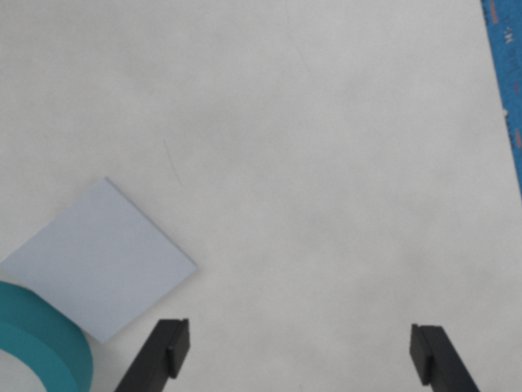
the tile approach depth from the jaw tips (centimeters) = 3.5
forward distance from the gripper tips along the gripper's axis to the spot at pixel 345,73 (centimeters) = 5.7
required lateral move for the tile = left
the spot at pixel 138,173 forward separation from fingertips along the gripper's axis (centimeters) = 4.0
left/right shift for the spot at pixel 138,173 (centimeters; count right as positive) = -6.9
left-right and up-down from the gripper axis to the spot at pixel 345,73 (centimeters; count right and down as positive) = (1.9, -9.2)
